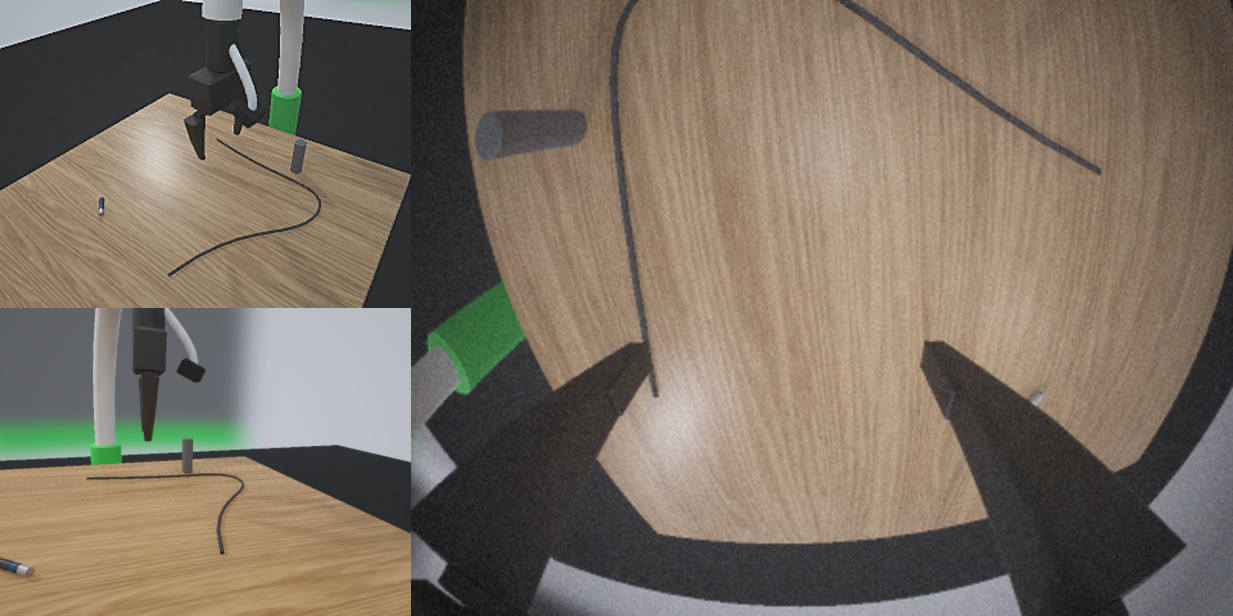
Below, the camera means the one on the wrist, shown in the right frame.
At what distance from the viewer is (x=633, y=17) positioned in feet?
0.435

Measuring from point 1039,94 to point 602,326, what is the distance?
353 mm

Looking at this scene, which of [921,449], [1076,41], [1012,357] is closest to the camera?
[1076,41]

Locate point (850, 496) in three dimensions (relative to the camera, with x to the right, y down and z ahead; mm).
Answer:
(32, 204, 332)

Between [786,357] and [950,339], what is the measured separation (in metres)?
0.121

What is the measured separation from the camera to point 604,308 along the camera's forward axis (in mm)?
222

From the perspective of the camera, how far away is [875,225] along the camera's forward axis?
0.202 metres

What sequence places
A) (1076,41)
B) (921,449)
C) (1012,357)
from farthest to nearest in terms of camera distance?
(921,449) > (1012,357) > (1076,41)

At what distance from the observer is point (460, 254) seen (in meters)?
0.996

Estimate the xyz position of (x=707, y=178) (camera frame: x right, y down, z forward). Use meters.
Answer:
(-0.067, -0.077, 0.185)

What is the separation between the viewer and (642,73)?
151 mm

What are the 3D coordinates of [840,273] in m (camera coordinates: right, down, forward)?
(0.012, -0.022, 0.215)

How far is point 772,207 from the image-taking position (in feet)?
0.639

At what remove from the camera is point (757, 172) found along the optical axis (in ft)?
0.607

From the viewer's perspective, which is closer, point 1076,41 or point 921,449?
point 1076,41

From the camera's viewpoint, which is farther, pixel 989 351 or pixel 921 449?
pixel 921 449

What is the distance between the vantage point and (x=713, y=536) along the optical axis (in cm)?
38.7

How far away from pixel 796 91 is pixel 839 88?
23 mm

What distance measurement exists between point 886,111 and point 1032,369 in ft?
0.776

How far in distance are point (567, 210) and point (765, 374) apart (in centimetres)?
18.9

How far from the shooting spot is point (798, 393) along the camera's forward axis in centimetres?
26.0

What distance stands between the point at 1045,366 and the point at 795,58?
0.996 ft
